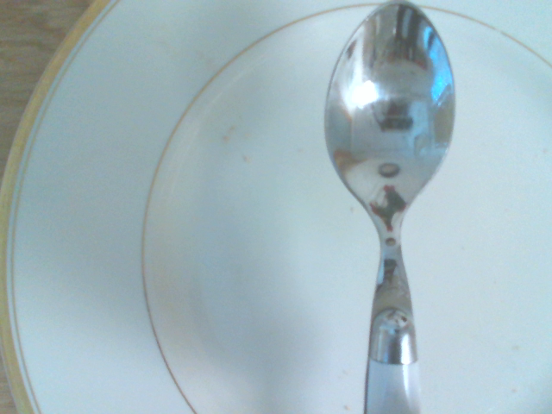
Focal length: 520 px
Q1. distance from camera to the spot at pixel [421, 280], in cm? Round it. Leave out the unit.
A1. 18

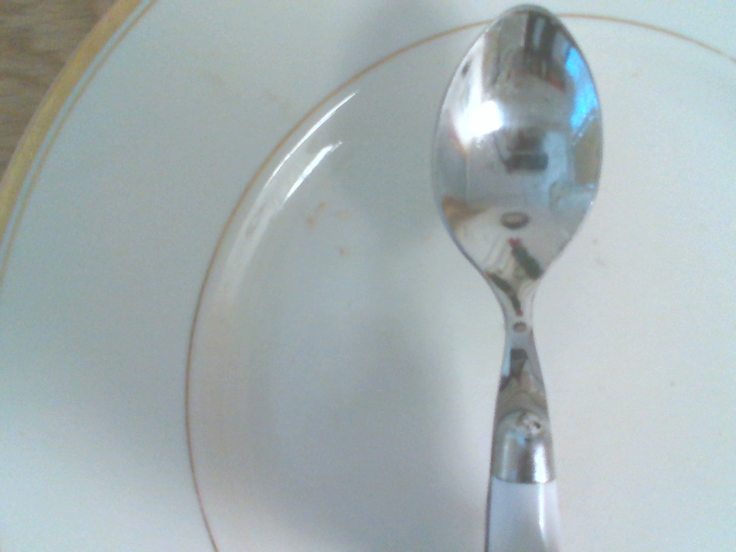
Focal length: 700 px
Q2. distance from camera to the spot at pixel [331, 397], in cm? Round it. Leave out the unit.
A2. 16

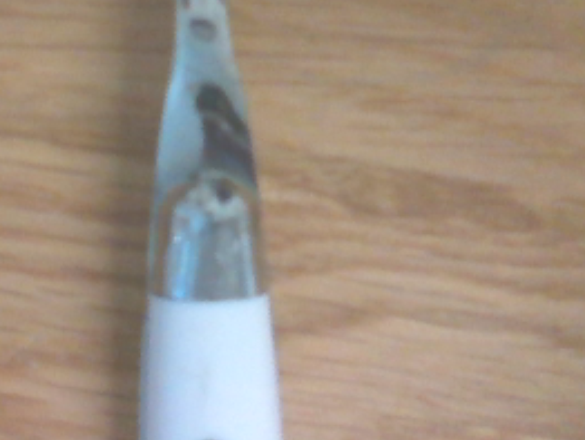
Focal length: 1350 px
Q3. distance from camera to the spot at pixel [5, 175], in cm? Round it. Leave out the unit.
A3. 15

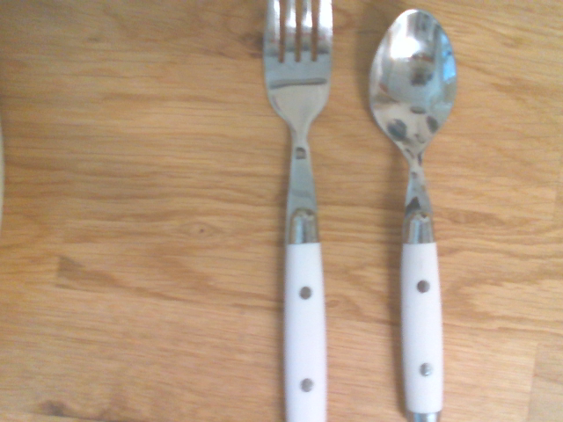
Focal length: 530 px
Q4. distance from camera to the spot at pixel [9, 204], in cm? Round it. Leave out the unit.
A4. 21

